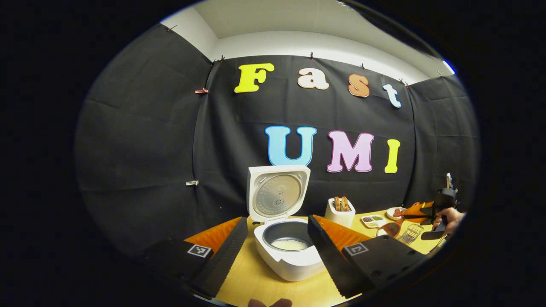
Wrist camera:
1. Measured from the camera, is the surface at (274, 189) farther than the surface at (341, 71)? Reply YES or NO.
NO
2. What distance separates the surface at (210, 75) from the camera (centimeters)? Just the number.
86.9
3. From the camera, how far is the surface at (216, 109) (centimeters)? Just the number.
87.8
4. How far off is the surface at (199, 117) from whoever took this picture (centimeters)? Just the number.
86.4
5. Find the distance between the surface at (341, 71) and the surface at (323, 198). (in centimeters) Just the number.
113.6
6. I want to know how far the surface at (323, 198) is from the camera. (in centimeters) Just the number.
84.9
7. What distance is the surface at (202, 212) from the camera at (centimeters)? Just the number.
85.6
8. how far is the surface at (210, 75) from the surface at (216, 109) in real life
(in centimeters) Just the number.
40.3
